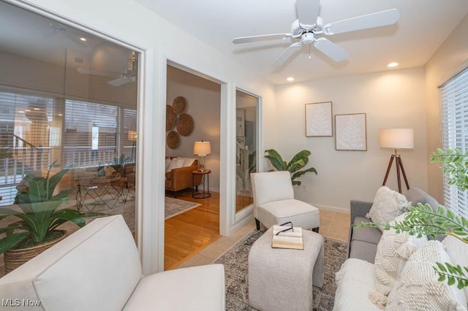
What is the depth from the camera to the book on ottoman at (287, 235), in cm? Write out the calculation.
Edge pixels: (271, 241), (303, 241)
Actual size parallel to the image plane ~ 26.7 cm
Apparent size = 303 - 271 = 32 px
Focal length ~ 200 px
Depth = focal length * actual size / apparent size = 200 * 26.7 / 32 = 166.9 cm
